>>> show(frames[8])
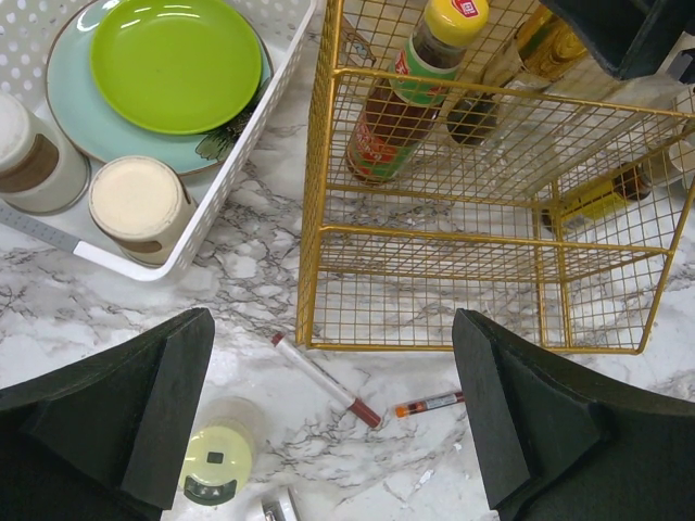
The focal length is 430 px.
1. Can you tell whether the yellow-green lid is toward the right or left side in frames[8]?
right
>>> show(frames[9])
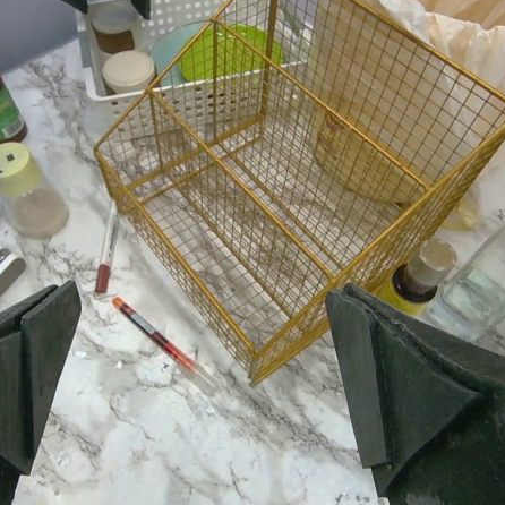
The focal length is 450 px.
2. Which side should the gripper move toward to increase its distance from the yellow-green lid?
right
